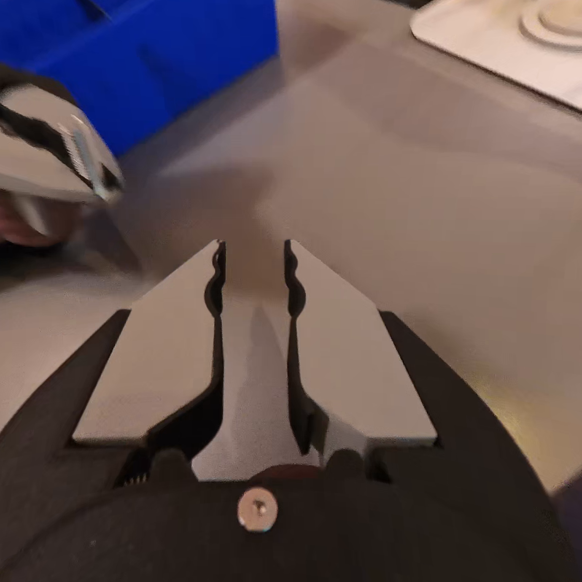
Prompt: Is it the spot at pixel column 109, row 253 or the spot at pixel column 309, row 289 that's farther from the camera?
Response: spot at pixel column 109, row 253

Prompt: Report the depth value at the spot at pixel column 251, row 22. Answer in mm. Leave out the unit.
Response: 303

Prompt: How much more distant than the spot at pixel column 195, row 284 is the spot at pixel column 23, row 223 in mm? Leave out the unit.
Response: 103

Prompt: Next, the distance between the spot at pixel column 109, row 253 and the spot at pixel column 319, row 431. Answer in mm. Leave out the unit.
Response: 256

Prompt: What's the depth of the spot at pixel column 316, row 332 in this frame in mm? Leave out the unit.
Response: 89

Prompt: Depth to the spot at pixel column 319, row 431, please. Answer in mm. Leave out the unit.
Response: 73

